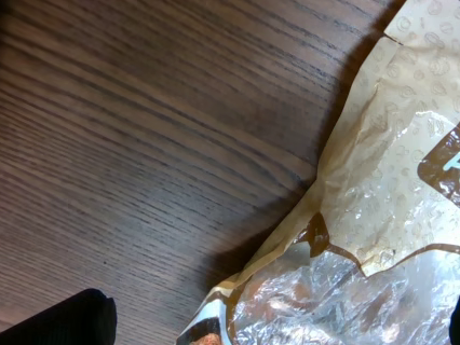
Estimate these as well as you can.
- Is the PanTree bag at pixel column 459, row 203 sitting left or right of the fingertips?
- Right
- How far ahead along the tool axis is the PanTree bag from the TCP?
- Approx. 5.8 cm
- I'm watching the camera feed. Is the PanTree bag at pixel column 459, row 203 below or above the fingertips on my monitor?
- Above
